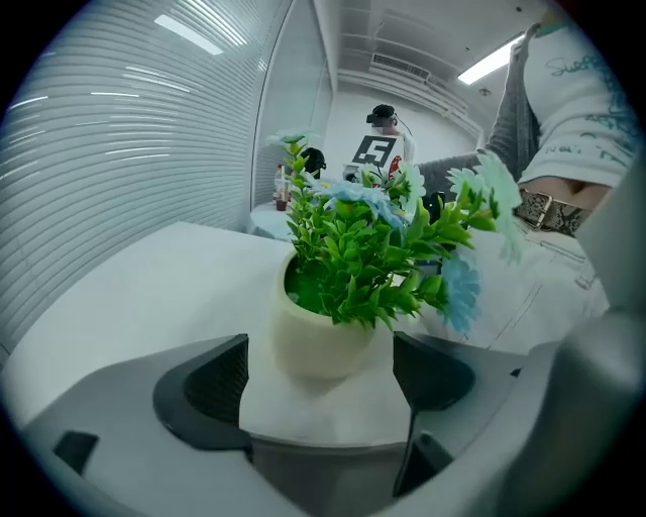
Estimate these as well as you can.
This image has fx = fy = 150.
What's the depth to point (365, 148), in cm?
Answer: I'd estimate 18.9 cm.
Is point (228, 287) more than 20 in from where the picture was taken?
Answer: no
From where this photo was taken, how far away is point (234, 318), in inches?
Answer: Roughly 6.1 in.
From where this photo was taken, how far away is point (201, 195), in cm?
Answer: The camera is 46.5 cm from point (201, 195).
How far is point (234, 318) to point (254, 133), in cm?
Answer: About 89.9 cm, straight-line.
